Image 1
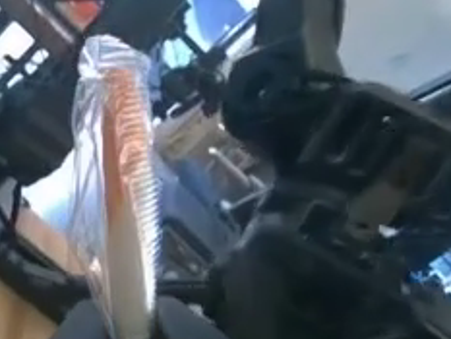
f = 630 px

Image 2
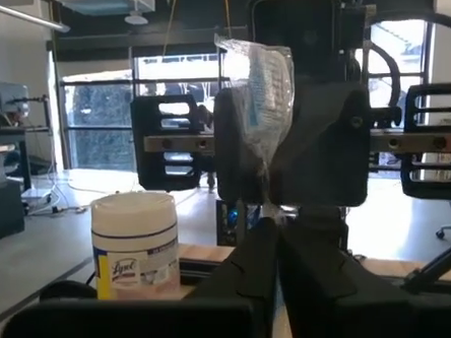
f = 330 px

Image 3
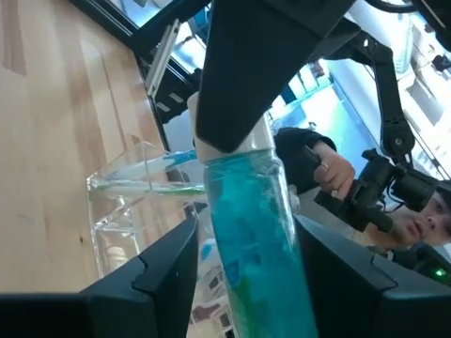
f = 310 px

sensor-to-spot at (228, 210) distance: 81 millimeters.
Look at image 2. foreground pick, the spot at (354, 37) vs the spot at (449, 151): The spot at (449, 151).
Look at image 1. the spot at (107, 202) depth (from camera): 95 millimeters.
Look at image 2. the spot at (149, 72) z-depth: 4929 millimeters.
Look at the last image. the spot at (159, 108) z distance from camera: 740 millimeters.
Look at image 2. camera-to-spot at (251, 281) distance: 64 millimeters.
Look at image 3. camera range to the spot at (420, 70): 4250 millimeters.
